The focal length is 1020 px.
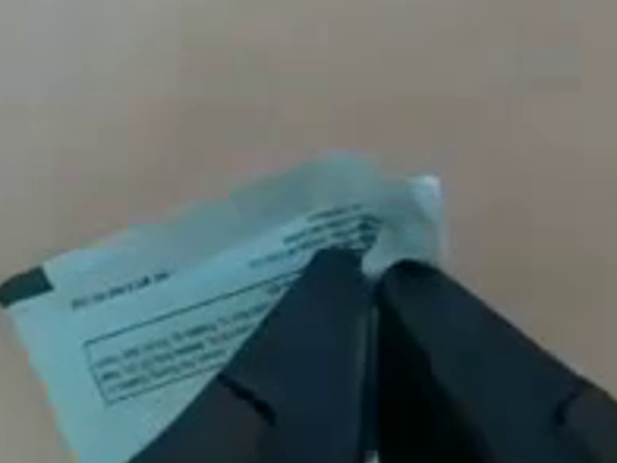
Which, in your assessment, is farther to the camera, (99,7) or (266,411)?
(99,7)

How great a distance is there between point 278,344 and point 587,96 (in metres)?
0.074

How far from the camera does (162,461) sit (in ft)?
0.210

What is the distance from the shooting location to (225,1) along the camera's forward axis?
0.130 metres

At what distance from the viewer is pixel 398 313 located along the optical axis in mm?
89

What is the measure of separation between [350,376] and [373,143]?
0.061 m

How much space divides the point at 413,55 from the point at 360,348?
2.43 inches

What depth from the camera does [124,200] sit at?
130mm

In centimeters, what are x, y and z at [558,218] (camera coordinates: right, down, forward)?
(3.3, -0.2, 14.0)

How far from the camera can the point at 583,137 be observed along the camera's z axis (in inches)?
5.49

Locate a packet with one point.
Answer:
[181, 316]

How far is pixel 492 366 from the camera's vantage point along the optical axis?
79mm

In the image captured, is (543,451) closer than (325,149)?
Yes

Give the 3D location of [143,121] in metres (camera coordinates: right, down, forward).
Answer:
(-0.021, -0.014, 0.129)

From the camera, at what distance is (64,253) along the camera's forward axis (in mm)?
129

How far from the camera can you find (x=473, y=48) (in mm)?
136
